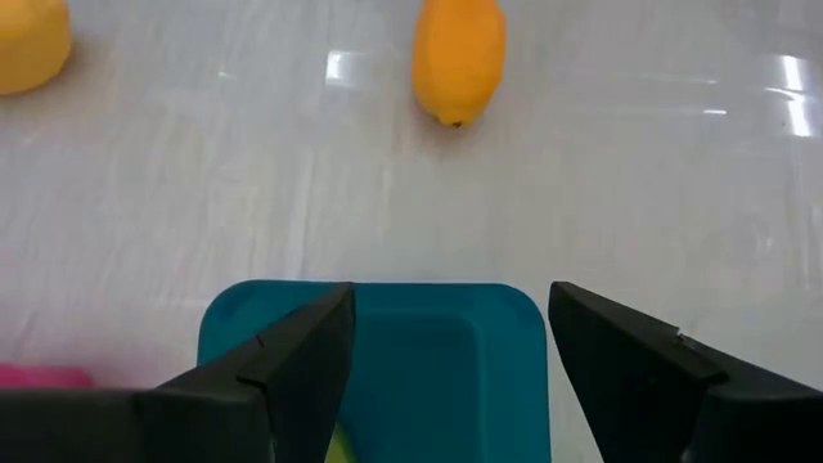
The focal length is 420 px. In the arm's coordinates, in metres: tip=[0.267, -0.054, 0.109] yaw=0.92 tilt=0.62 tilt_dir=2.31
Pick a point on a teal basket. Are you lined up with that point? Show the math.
Teal basket: pixel (437, 373)
Where the gripper would land, going straight down: (408, 327)
Offset right in the image ≈ 0.015 m
Offset up in the image ≈ -0.023 m
Image right, in the arm's axes = (cos(yaw), sin(yaw)) = (cos(0.92), sin(0.92)) = (0.606, 0.796)
Image up, in the arm's axes = (-sin(yaw), cos(yaw)) = (-0.796, 0.606)
Move = offset right × image right + offset up × image up = 0.015 × (0.606, 0.796) + (-0.023) × (-0.796, 0.606) = (0.027, -0.002) m
Goal = tip + move = (0.267, -0.054) + (0.027, -0.002) = (0.294, -0.056) m
Length of the move = √(0.027² + (-0.002)²) = 0.027 m
Lined up (within 0.02 m)? 0.027 ≥ 0.02, so no
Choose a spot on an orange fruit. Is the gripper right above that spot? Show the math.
Orange fruit: pixel (458, 58)
Where the gripper would land, going straight down: (408, 327)
Offset right in the image ≈ 0.019 m
Offset up in the image ≈ 0.125 m
Image right, in the arm's axes = (cos(yaw), sin(yaw)) = (cos(0.92), sin(0.92)) = (0.606, 0.796)
Image up, in the arm's axes = (-sin(yaw), cos(yaw)) = (-0.796, 0.606)
Move = offset right × image right + offset up × image up = 0.019 × (0.606, 0.796) + 0.125 × (-0.796, 0.606) = (-0.088, 0.091) m
Goal = tip + move = (0.267, -0.054) + (-0.088, 0.091) = (0.179, 0.037) m
Length of the move = √((-0.088)² + 0.091²) = 0.127 m
Lined up (within 0.02 m)? 0.127 ≥ 0.02, so no
